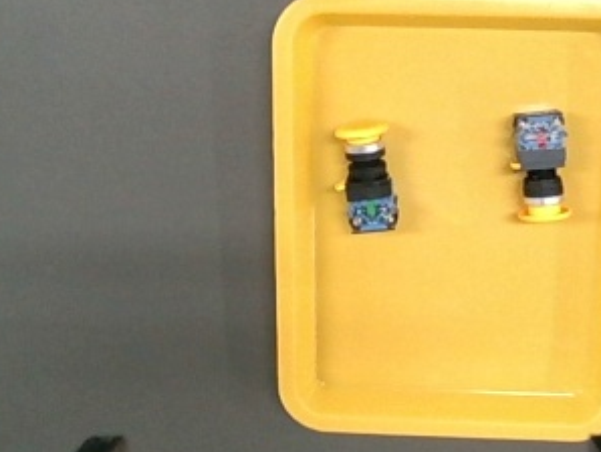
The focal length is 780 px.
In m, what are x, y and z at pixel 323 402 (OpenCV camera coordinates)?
(0.020, 0.139, 0.626)

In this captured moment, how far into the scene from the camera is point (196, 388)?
66.2 centimetres

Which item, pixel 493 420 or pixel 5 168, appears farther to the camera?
pixel 5 168

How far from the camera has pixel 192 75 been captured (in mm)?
594

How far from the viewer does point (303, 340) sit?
24.17 inches

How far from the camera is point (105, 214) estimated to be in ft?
2.087

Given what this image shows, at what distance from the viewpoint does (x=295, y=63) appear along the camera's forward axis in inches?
21.69

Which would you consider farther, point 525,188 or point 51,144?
point 51,144

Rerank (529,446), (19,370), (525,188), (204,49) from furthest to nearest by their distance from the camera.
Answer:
(19,370) > (529,446) > (204,49) > (525,188)

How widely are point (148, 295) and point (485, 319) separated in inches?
10.59

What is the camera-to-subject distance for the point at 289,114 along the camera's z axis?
558mm

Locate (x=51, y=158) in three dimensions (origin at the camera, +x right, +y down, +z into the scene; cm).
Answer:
(-19.2, -5.4, 63.2)

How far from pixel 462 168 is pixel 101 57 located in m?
0.284

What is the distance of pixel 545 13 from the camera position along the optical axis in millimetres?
513

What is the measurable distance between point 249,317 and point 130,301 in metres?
0.097

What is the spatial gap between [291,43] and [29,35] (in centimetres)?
20.8

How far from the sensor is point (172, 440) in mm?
679

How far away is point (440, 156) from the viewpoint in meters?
0.575

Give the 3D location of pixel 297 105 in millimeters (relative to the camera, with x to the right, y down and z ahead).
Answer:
(-1, -86, 561)

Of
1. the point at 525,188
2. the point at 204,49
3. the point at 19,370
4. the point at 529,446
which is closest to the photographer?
the point at 525,188

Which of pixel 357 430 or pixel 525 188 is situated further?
pixel 357 430

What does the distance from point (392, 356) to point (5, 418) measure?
335 mm

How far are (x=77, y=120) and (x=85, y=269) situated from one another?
12.0 cm
